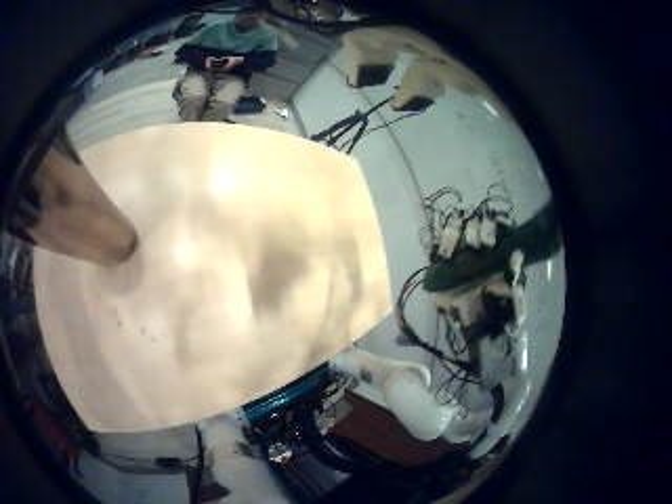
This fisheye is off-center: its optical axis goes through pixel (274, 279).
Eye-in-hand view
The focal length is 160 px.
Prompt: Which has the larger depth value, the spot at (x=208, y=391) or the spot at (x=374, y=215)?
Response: The spot at (x=374, y=215)

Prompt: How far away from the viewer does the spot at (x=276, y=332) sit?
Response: Approximately 14.8 inches

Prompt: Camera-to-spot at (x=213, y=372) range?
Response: Approximately 11.9 inches

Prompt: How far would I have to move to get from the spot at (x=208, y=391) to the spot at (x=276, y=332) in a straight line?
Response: Approximately 8.4 inches

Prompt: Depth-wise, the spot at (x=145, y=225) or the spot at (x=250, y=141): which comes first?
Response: The spot at (x=145, y=225)

